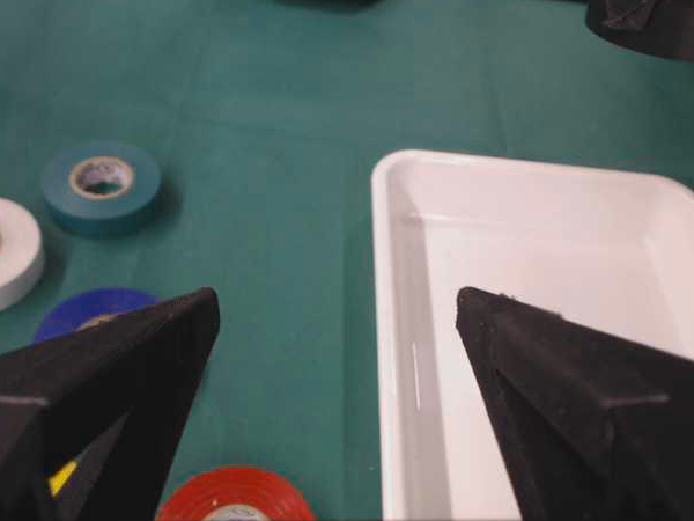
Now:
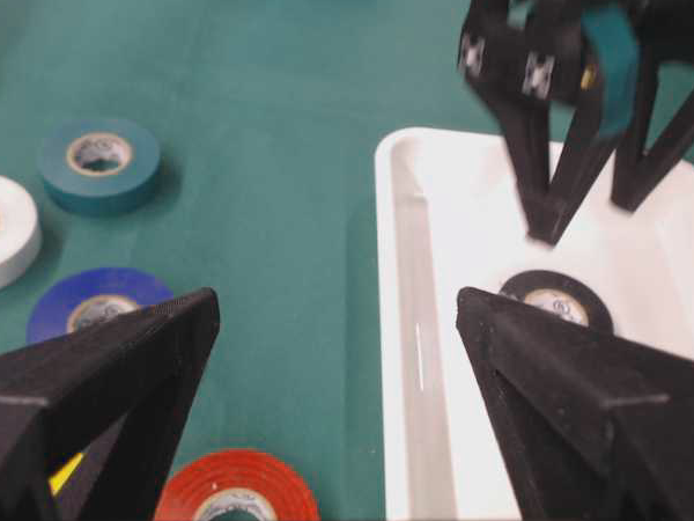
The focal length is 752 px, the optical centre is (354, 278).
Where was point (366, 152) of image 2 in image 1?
[364, 175]
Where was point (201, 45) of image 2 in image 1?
[201, 71]
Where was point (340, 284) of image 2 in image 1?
[338, 303]
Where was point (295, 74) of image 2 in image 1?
[293, 99]
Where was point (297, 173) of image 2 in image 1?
[296, 194]
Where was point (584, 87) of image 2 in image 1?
moved
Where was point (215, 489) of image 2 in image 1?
[215, 505]
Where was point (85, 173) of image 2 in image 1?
[87, 195]
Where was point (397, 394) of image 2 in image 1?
[394, 410]
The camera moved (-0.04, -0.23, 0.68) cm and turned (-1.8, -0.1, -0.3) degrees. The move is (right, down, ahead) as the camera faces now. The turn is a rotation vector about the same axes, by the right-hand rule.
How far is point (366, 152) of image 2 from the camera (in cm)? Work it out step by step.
Match in image 1: (364, 175)
Lens distortion: small
Corrected for the turn = (364, 175) rotated by (1.8, 0.1, 0.3) degrees = (366, 151)
Parallax in y = 151 - 152 = -1 px, too small to triangulate
Depth by eye ≈ 50.6 cm
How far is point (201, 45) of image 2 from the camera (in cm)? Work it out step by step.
Match in image 1: (201, 71)
Lens distortion: small
Corrected for the turn = (201, 71) rotated by (1.8, 0.1, 0.3) degrees = (202, 45)
Parallax in x = 202 - 201 = 1 px, too small to triangulate
Depth by eye ≈ 55.1 cm
